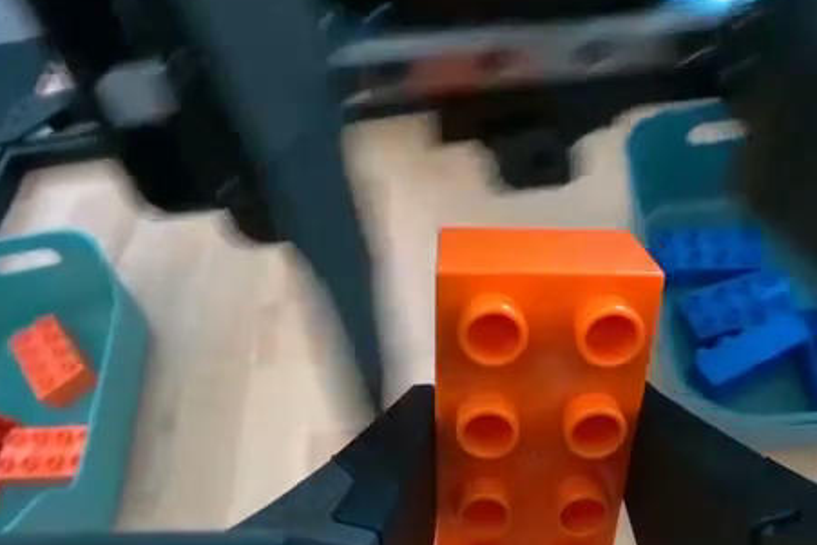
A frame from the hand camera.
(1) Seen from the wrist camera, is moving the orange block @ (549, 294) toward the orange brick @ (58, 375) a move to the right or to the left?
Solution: left
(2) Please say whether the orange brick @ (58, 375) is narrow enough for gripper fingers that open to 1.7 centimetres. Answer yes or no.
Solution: No
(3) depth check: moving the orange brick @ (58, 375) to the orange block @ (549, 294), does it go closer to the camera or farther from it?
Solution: closer
